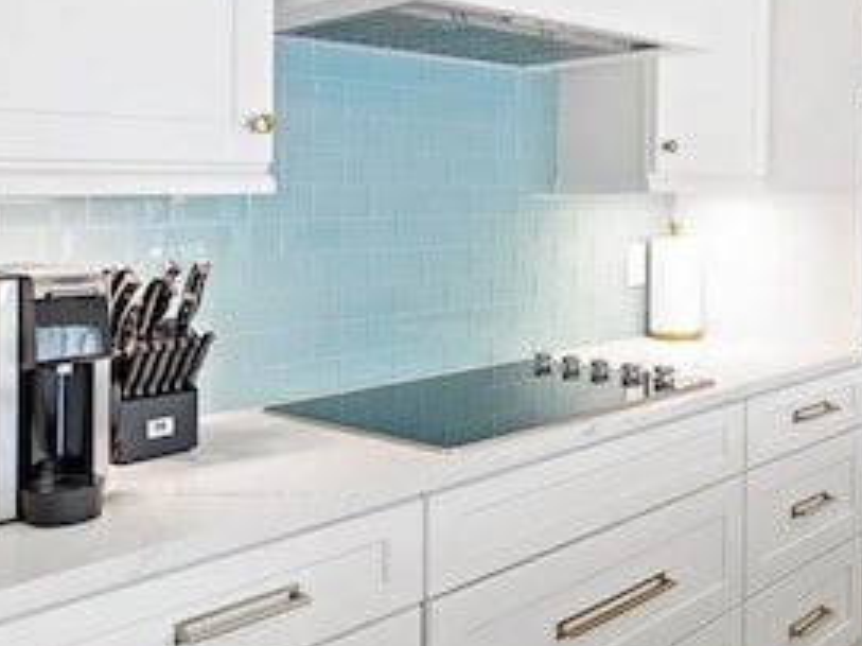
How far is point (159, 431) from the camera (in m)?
1.680
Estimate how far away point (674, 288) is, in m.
3.068
